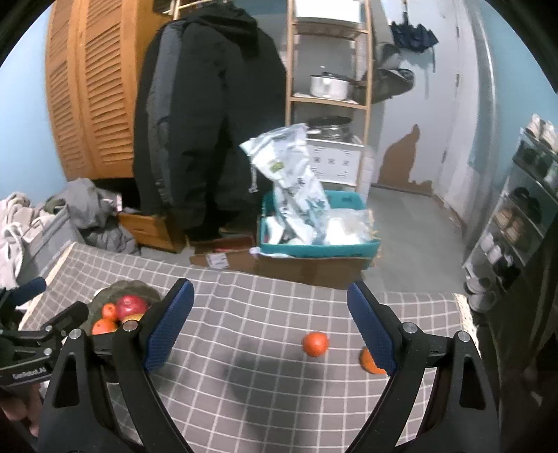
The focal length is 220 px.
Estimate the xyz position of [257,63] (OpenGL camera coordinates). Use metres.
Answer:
(-0.044, 0.579, -0.611)

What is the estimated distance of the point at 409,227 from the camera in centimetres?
119.8

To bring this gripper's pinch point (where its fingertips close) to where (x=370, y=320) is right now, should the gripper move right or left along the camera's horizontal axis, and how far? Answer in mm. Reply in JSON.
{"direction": "right", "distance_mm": 42}

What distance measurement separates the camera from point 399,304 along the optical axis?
0.38 meters

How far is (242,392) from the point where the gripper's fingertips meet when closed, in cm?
27.9

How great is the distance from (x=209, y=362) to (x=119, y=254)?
395 millimetres

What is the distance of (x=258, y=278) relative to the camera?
1.453 feet

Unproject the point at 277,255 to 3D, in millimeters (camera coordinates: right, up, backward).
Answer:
(19, -81, -586)

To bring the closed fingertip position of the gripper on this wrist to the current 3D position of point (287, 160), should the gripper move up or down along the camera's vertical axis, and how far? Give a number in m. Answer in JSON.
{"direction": "up", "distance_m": 0.231}

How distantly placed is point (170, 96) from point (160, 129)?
107mm

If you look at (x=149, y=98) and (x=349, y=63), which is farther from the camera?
(x=349, y=63)

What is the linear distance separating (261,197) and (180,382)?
0.59m

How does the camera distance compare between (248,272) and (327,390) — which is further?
(248,272)

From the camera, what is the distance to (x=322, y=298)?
1.338ft

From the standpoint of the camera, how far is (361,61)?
70.4 cm

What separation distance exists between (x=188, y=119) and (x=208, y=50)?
0.740 feet

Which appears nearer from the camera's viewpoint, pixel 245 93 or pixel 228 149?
pixel 245 93

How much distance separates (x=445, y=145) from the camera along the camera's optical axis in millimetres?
1231

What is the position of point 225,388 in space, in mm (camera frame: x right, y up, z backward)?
(-73, -265, -271)

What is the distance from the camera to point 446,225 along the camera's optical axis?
120.6 cm

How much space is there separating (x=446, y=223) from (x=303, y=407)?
1.64 meters

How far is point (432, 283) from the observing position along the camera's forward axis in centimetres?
83.6

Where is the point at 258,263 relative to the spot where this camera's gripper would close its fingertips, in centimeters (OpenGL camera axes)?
(-3.5, -7.7, -50.0)

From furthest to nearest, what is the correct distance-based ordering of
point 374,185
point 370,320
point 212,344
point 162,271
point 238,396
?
point 374,185 > point 162,271 > point 212,344 > point 238,396 > point 370,320

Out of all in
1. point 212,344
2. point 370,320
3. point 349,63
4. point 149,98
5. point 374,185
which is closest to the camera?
point 370,320

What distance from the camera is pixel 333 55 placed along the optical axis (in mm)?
734

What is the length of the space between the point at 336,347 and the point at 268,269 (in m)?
0.34
